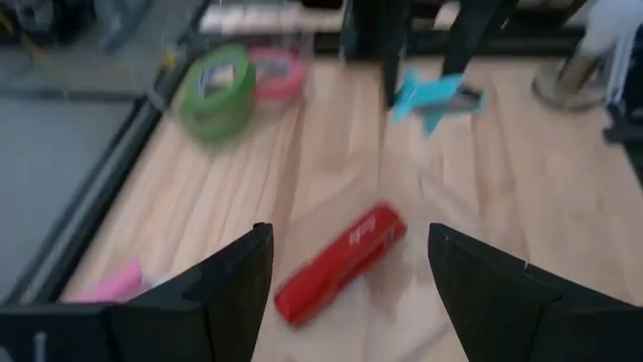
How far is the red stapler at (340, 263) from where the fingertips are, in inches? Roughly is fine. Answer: 9 inches
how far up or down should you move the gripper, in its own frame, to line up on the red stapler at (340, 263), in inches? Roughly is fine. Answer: 5 inches down
